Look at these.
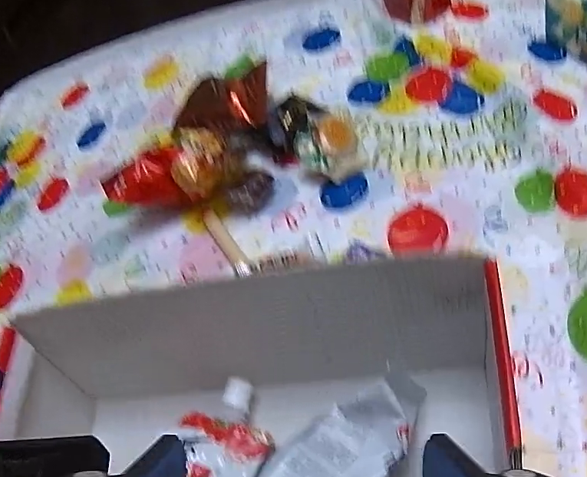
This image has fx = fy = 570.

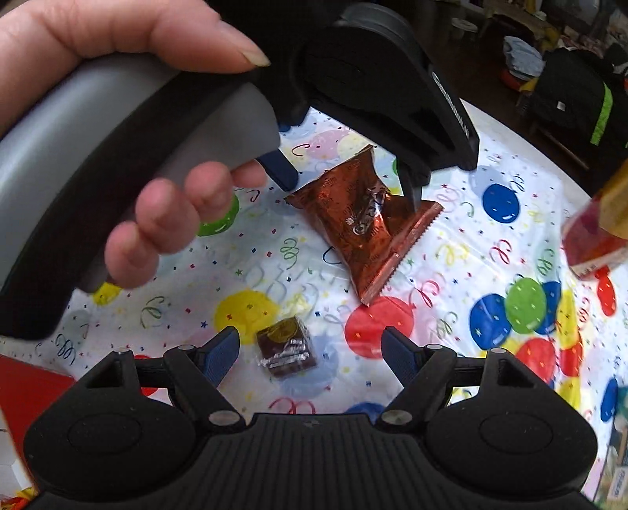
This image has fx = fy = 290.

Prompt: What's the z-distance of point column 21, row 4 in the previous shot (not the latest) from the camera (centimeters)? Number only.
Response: 314.0

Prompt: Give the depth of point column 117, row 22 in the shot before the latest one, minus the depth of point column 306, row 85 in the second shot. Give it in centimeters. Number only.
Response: 241.9

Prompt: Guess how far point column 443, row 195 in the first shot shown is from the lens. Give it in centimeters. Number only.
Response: 42.1

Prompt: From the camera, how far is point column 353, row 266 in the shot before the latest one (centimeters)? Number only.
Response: 27.1

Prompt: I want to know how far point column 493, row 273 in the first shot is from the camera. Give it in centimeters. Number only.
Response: 24.9

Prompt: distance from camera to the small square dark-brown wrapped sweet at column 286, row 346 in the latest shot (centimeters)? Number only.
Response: 17.0

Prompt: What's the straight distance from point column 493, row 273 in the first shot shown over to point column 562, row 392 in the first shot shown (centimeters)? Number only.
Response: 11.4

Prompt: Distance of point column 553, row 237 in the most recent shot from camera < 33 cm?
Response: Yep.

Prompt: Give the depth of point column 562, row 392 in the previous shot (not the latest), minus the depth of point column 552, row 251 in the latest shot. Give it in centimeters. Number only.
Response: 9.6

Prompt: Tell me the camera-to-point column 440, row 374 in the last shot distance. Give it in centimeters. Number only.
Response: 7.3

